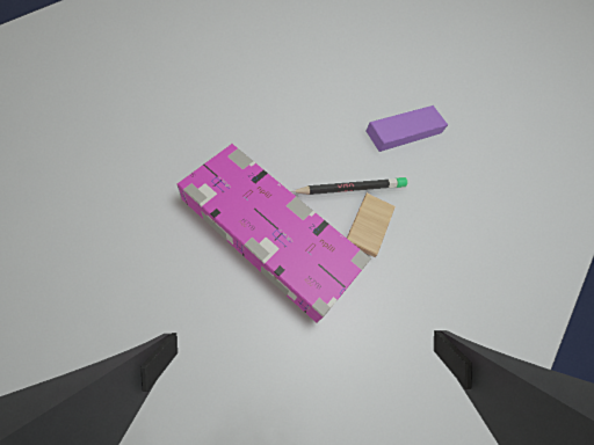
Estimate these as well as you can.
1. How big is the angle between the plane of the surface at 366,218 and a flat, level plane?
0 deg
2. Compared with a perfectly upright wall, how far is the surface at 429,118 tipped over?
90 deg
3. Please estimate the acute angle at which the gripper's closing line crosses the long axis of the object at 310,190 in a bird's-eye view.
10 deg
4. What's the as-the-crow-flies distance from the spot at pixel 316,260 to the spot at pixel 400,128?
7.4 inches
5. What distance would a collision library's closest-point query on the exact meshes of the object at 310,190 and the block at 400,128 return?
1.5 inches
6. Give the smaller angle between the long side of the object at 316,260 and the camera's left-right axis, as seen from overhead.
41 deg
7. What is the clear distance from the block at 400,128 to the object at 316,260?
4.7 inches
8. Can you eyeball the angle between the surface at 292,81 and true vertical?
90 deg
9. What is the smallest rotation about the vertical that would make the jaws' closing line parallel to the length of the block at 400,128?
24 deg
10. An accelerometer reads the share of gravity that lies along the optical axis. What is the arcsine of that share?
63 deg
